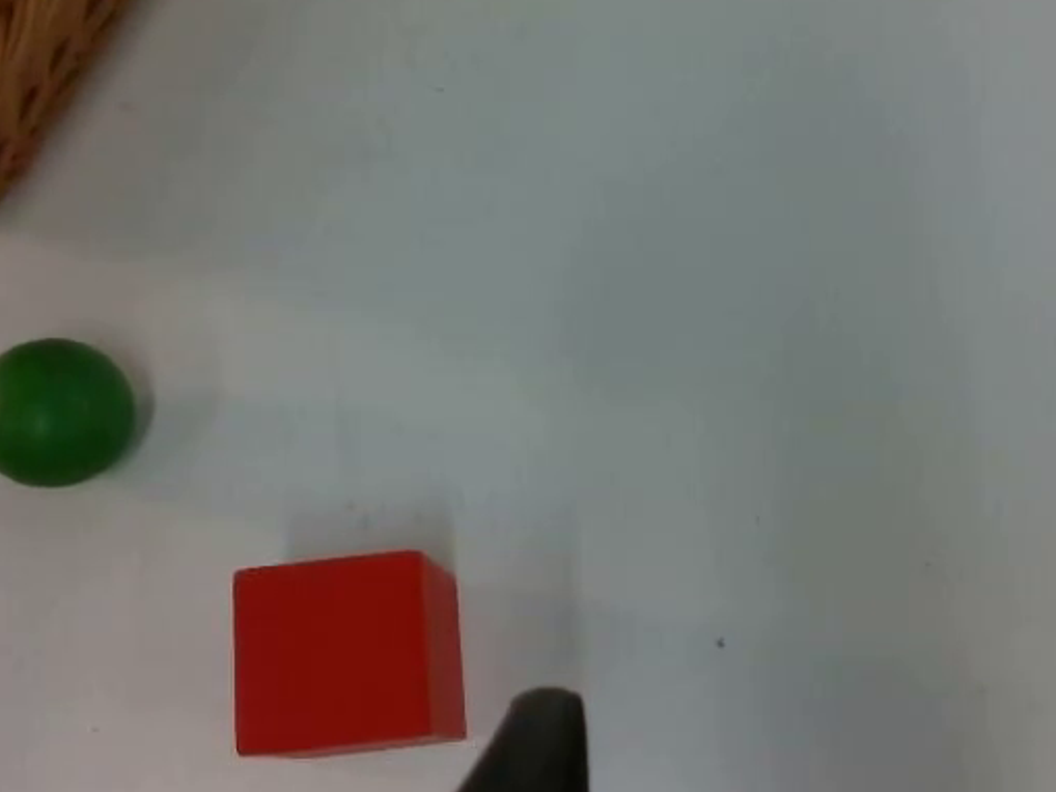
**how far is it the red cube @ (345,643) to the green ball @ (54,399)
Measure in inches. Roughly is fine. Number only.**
5

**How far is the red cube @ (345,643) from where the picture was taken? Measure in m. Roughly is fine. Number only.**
0.32

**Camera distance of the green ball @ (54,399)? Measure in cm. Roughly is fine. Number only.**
36

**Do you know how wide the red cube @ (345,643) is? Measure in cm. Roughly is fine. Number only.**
6

